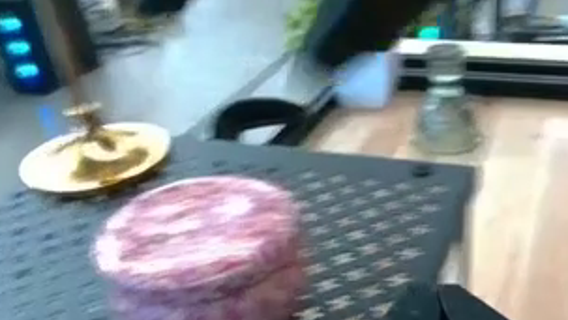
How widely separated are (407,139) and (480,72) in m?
0.167

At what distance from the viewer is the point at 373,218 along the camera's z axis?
0.834 feet

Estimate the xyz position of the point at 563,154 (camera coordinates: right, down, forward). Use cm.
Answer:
(26.5, -0.7, 54.8)

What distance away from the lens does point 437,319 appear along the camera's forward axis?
8.5 centimetres

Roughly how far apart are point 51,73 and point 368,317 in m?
3.667

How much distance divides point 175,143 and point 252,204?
0.505ft

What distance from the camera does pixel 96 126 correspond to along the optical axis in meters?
0.325

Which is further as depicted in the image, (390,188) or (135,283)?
(390,188)

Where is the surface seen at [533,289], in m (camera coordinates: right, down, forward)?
(0.172, 0.089, 0.394)

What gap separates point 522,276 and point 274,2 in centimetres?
451.5

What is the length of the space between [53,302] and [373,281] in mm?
121

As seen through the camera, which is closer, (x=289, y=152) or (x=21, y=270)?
(x=21, y=270)

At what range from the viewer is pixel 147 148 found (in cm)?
32.5

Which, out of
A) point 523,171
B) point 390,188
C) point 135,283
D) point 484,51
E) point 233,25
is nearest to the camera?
point 135,283

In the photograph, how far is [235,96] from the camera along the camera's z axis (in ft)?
10.424

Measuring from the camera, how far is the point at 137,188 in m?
0.307

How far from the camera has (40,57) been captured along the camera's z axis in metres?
3.554

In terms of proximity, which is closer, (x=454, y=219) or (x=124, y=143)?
(x=454, y=219)

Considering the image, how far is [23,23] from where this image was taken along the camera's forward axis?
11.471 ft

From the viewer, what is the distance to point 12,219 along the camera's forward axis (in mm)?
298

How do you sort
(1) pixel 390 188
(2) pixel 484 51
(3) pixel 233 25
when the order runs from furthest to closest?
(3) pixel 233 25 > (2) pixel 484 51 > (1) pixel 390 188

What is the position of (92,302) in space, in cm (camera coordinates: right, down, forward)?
(-7.0, 5.4, 23.6)

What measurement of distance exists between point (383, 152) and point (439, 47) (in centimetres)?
11.6
